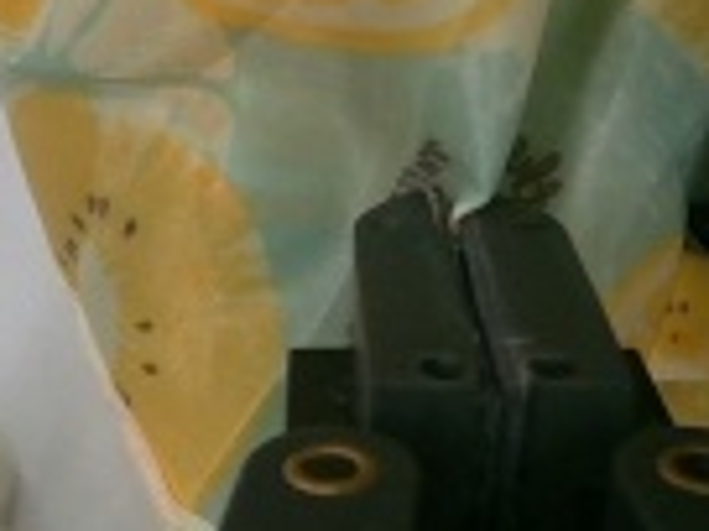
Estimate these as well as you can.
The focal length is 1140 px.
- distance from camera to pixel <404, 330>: 8.4 cm
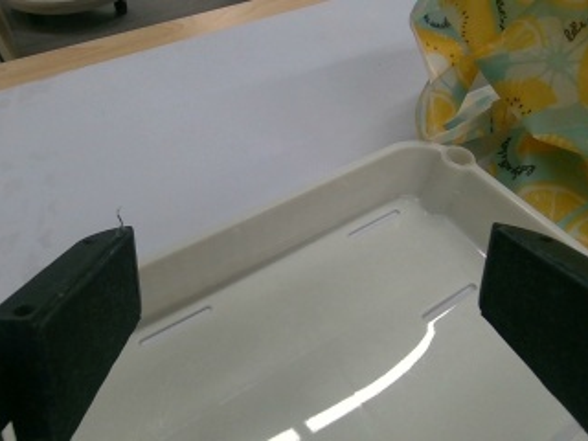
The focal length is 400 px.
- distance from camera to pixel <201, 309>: 18.5 cm
